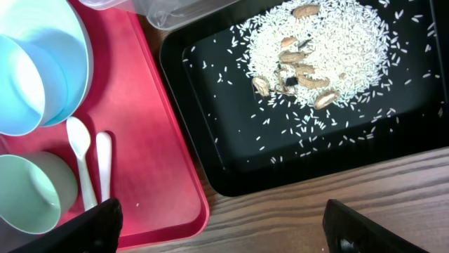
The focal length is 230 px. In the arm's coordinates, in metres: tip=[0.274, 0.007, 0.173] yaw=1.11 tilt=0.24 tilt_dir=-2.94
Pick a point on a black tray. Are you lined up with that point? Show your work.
Black tray: pixel (242, 173)
Going straight down, the gripper lands at: (245, 119)
Gap right in the image ~ -0.003 m
Gap up in the image ~ -0.068 m
Image right, in the arm's axes = (cos(yaw), sin(yaw)) = (cos(1.11), sin(1.11)) = (0.445, 0.896)
Image up, in the arm's axes = (-sin(yaw), cos(yaw)) = (-0.896, 0.445)
Move = gap right * image right + gap up * image up = -0.003 * (0.445, 0.896) + (-0.068) * (-0.896, 0.445) = (0.060, -0.033) m
New position = tip + move = (0.274, 0.007) + (0.060, -0.033) = (0.334, -0.026) m
Distance to move = sqrt(0.060**2 + (-0.033)**2) = 0.068 m
Lined up (within 0.02 m)? 0.068 >= 0.02, so no
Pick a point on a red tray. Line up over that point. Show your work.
Red tray: pixel (125, 109)
Going straight down, the gripper lands at: (245, 119)
Gap right in the image ~ -0.155 m
Gap up in the image ~ 0.008 m
Image right, in the arm's axes = (cos(yaw), sin(yaw)) = (cos(1.11), sin(1.11)) = (0.445, 0.896)
Image up, in the arm's axes = (-sin(yaw), cos(yaw)) = (-0.896, 0.445)
Move = gap right * image right + gap up * image up = -0.155 * (0.445, 0.896) + 0.008 * (-0.896, 0.445) = (-0.076, -0.135) m
New position = tip + move = (0.274, 0.007) + (-0.076, -0.135) = (0.198, -0.128) m
Distance to move = sqrt((-0.076)**2 + (-0.135)**2) = 0.155 m
Lined up already (within 0.02 m)? 0.155 >= 0.02, so no
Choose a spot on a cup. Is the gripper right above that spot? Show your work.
Cup: pixel (33, 83)
Going straight down, the gripper lands at: (245, 119)
Gap right in the image ~ -0.283 m
Gap up in the image ~ 0.039 m
Image right, in the arm's axes = (cos(yaw), sin(yaw)) = (cos(1.11), sin(1.11)) = (0.445, 0.896)
Image up, in the arm's axes = (-sin(yaw), cos(yaw)) = (-0.896, 0.445)
Move = gap right * image right + gap up * image up = -0.283 * (0.445, 0.896) + 0.039 * (-0.896, 0.445) = (-0.161, -0.236) m
New position = tip + move = (0.274, 0.007) + (-0.161, -0.236) = (0.113, -0.229) m
Distance to move = sqrt((-0.161)**2 + (-0.236)**2) = 0.286 m
Lined up (within 0.02 m)? 0.286 >= 0.02, so no
